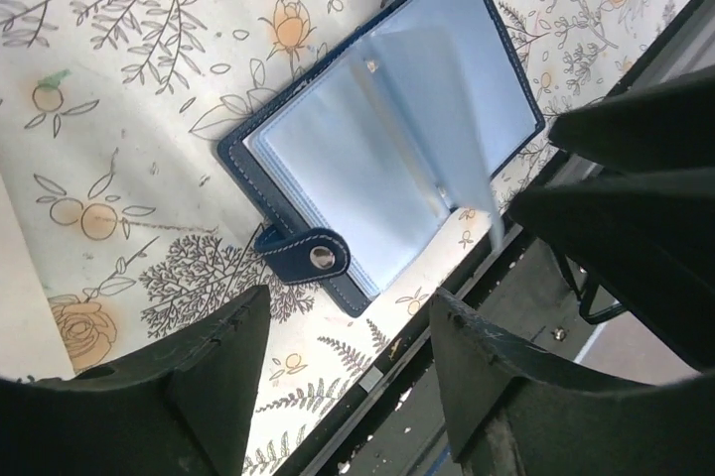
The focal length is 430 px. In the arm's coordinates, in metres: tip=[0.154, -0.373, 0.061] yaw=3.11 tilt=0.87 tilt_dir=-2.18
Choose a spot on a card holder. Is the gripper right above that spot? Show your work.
Card holder: pixel (367, 153)
Spot straight below the gripper: (318, 282)
Offset right in the picture ≈ 0.033 m
Offset up in the picture ≈ 0.050 m
Picture right, in the arm's axes = (cos(yaw), sin(yaw)) = (cos(3.11), sin(3.11)) = (-1.000, 0.032)
Picture up, in the arm's axes = (-sin(yaw), cos(yaw)) = (-0.032, -1.000)
Move = offset right × picture right + offset up × picture up = 0.033 × (-1.000, 0.032) + 0.050 × (-0.032, -1.000) = (-0.035, -0.049) m
Goal = tip + move = (0.154, -0.373) + (-0.035, -0.049) = (0.119, -0.422) m
Distance to move = √((-0.035)² + (-0.049)²) = 0.060 m
Lined up (within 0.02 m)? 0.060 ≥ 0.02, so no
